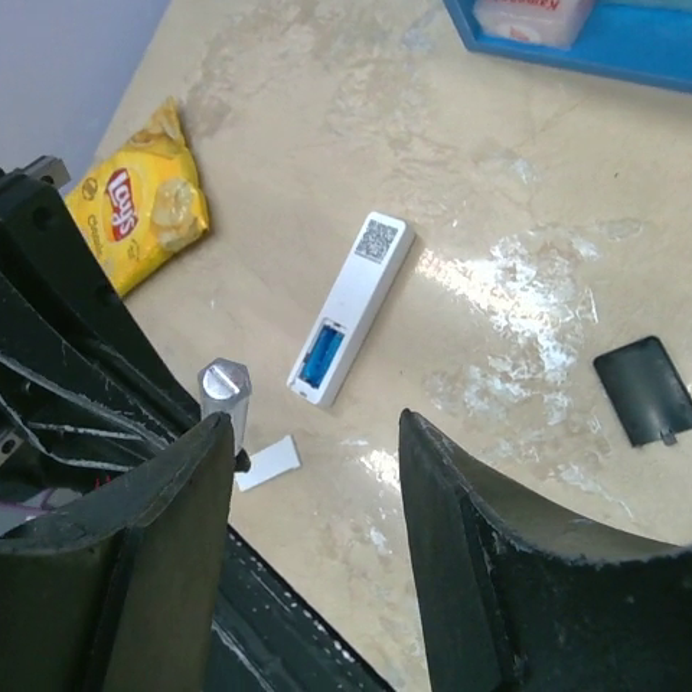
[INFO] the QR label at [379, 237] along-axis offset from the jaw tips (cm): 25.0
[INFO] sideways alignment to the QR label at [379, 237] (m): right: 0.046
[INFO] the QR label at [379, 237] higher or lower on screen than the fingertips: higher
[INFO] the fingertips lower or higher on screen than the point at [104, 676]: higher
